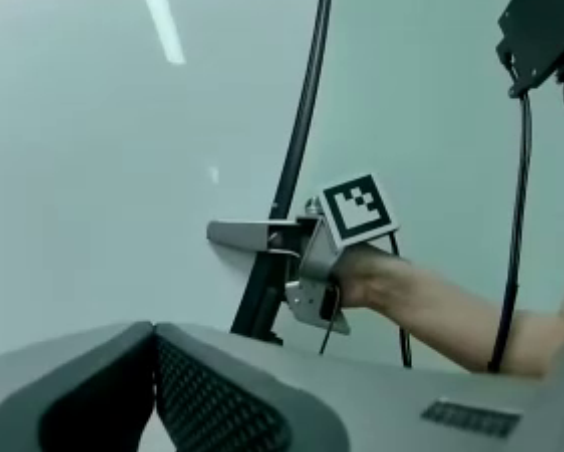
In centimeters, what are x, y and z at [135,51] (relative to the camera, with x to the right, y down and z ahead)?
(-22.6, -29.4, 41.3)

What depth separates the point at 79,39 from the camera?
1.377 feet

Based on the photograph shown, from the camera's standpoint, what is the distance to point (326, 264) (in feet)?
0.989

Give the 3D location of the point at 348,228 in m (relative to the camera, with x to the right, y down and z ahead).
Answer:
(0.061, 0.002, 0.303)

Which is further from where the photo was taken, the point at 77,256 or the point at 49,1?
the point at 49,1

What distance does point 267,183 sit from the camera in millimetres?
368

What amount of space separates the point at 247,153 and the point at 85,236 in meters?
0.241

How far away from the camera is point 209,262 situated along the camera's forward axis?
345 mm

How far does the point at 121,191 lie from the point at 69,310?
0.173 m

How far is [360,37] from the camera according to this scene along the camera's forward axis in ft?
2.831

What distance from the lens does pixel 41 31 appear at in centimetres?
42.8

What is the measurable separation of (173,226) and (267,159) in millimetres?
141

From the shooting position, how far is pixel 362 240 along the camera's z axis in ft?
0.987

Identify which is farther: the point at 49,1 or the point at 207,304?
the point at 49,1

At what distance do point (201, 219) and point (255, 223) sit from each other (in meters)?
0.072

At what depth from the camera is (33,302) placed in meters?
0.318

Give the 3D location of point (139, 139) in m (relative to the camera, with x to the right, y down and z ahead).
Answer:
(-0.191, -0.119, 0.377)

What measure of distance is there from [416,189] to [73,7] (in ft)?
2.817

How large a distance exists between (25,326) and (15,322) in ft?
0.066

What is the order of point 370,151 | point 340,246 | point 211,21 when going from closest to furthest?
point 340,246 → point 211,21 → point 370,151

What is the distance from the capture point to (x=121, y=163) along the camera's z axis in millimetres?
368

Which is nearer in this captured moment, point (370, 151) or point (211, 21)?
point (211, 21)

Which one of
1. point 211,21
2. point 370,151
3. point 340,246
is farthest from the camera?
point 370,151
